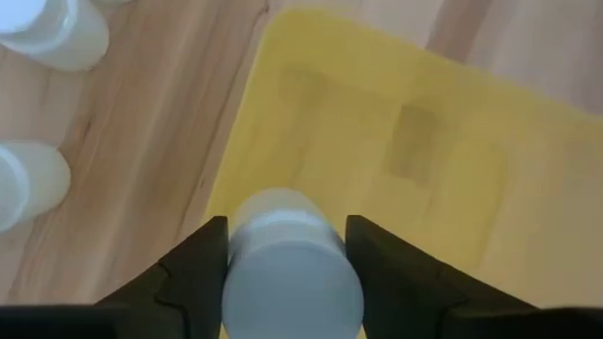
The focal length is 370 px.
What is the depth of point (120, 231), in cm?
21.6
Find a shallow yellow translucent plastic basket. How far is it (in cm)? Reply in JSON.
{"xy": [434, 154], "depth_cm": 22.8}
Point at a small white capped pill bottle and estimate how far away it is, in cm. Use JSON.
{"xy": [292, 279], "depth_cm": 8.5}
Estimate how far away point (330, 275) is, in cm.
8.6
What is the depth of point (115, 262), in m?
0.217
